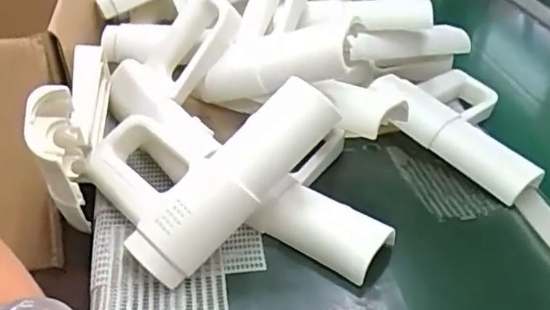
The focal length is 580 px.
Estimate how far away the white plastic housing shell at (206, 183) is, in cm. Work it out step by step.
Endpoints: (125, 247), (306, 82)
True size ≈ 23.3 cm
Size in pixels = sqrt((306 - 125)^2 + (247 - 82)^2) = 245 px
Distance = focal length * true size / size in pixels = 580 * 23.3 / 245 = 55.2 cm
